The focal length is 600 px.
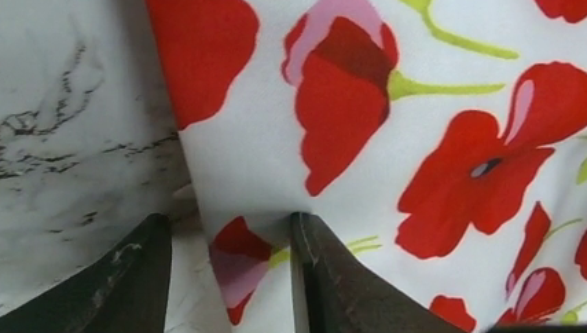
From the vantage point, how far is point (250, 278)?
0.154 m

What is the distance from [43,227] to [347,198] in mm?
74

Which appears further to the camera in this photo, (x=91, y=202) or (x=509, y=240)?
(x=509, y=240)

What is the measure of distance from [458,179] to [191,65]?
8.6 centimetres

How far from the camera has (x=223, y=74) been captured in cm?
12.3

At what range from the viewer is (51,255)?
0.142 m

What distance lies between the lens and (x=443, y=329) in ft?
0.261

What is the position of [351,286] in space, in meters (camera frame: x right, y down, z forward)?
(0.009, 0.019, 0.096)

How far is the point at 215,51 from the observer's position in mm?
119

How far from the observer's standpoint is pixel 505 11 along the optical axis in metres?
0.143

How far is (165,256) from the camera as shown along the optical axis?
5.30 inches

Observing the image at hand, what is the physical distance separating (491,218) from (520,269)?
3.1cm

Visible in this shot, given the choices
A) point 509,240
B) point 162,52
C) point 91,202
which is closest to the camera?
point 162,52

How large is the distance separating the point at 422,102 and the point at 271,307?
0.067 m

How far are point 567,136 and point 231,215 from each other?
0.100 meters

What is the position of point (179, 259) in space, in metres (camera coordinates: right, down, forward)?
(-0.031, 0.025, 0.159)

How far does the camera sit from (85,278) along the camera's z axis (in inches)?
3.85

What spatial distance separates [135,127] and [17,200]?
0.031 meters

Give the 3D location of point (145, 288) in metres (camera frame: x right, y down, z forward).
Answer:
(-0.028, 0.023, 0.109)

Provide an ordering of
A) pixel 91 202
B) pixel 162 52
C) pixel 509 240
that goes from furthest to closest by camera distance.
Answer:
pixel 509 240, pixel 91 202, pixel 162 52

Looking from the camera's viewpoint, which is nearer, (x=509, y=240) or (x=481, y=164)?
(x=481, y=164)

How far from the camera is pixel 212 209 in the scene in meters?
0.138

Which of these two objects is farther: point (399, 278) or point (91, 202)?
point (399, 278)
